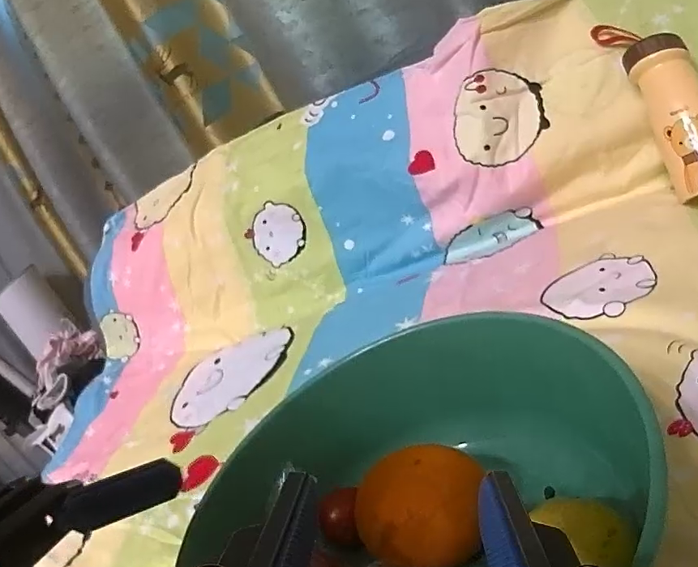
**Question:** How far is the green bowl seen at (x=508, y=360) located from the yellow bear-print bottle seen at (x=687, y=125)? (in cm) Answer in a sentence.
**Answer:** The vector from the green bowl seen at (x=508, y=360) to the yellow bear-print bottle seen at (x=687, y=125) has a length of 26.4 cm.

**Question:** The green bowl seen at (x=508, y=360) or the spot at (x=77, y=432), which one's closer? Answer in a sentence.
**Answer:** Of the green bowl seen at (x=508, y=360) and the spot at (x=77, y=432), the one nearer the lens is the green bowl seen at (x=508, y=360).

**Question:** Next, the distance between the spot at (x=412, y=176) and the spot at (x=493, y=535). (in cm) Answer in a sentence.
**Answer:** From the spot at (x=412, y=176) to the spot at (x=493, y=535) it is 42.6 cm.

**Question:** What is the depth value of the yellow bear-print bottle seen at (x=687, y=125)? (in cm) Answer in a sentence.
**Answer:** The z-distance from the camera to the yellow bear-print bottle seen at (x=687, y=125) is 31.0 cm.

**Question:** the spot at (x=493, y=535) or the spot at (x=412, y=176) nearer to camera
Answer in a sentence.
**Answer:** When the spot at (x=493, y=535) and the spot at (x=412, y=176) are compared by distance to the camera, the closer is the spot at (x=493, y=535).

